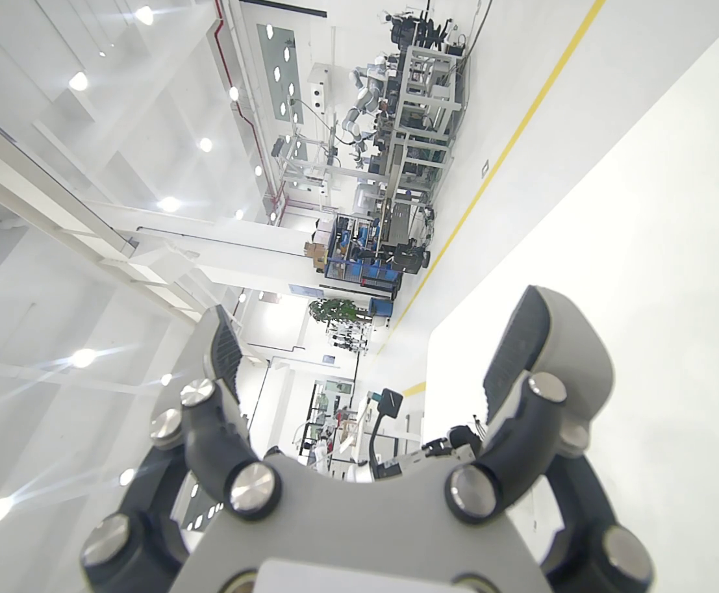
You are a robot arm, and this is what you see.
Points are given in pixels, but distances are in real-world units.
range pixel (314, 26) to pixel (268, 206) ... 353 centimetres
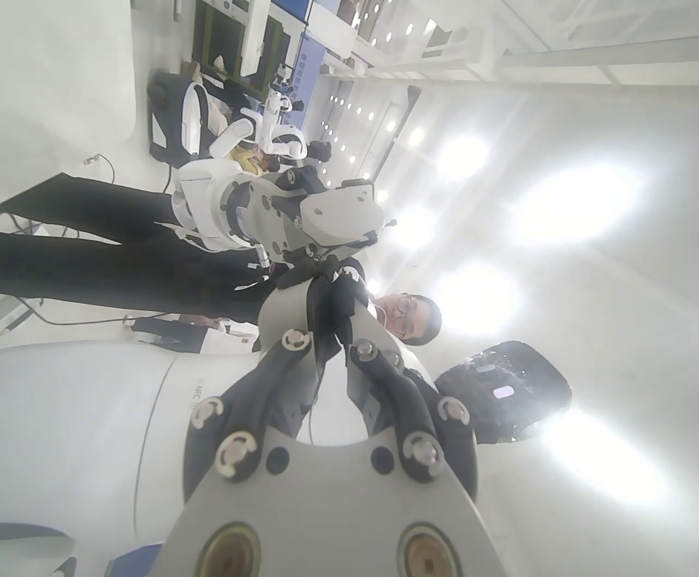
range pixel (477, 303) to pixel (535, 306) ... 95 centimetres
